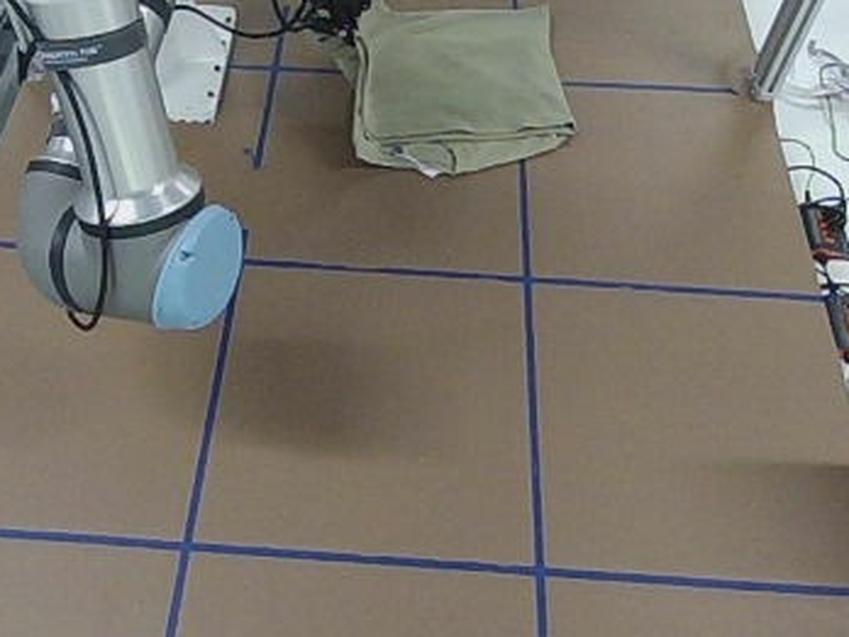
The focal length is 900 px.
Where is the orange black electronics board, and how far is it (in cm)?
(825, 220), 137.3 cm
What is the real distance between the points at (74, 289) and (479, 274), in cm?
59.1
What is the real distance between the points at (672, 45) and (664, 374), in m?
0.650
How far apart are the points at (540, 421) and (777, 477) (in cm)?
28.2
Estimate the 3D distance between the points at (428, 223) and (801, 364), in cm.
52.5
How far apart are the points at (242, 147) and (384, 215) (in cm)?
25.0
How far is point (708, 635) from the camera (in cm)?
96.6
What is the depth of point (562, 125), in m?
1.395
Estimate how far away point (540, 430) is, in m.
1.105
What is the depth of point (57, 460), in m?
1.082
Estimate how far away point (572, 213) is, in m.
1.305
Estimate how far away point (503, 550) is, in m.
1.018
